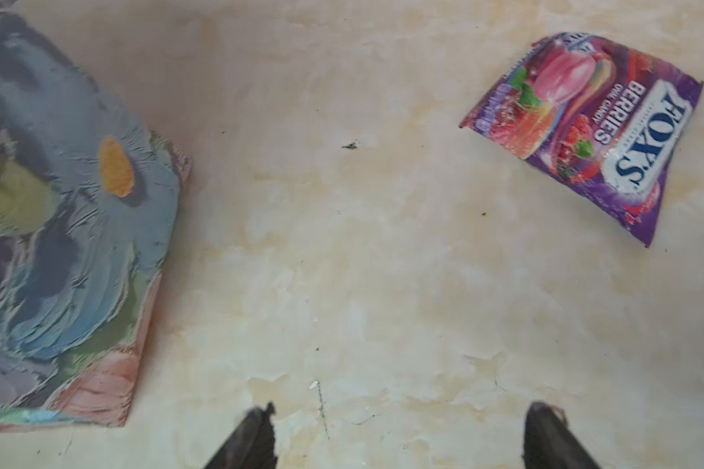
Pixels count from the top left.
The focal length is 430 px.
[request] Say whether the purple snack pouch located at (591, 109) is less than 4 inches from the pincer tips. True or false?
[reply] False.
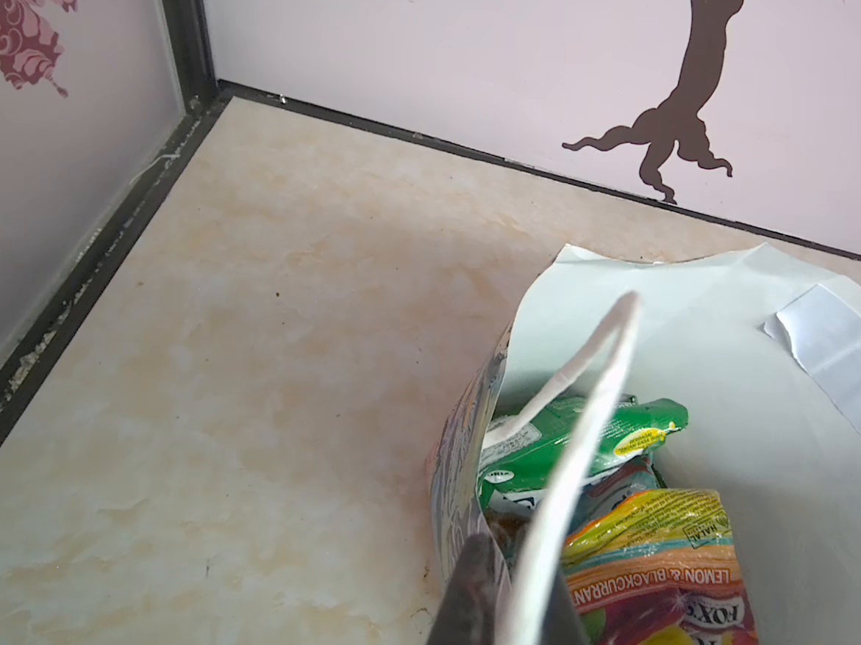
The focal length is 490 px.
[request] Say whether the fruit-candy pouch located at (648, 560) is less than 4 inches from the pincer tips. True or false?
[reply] False.
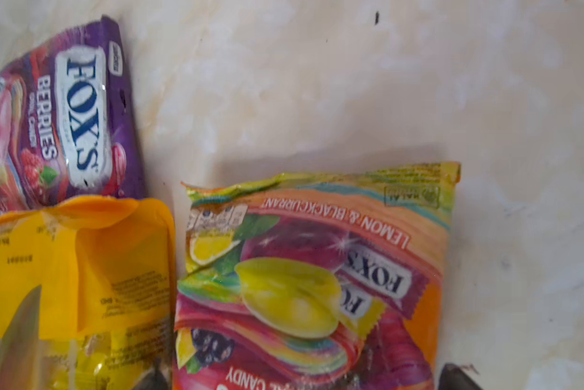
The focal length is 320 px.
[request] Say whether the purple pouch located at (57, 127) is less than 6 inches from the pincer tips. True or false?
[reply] False.
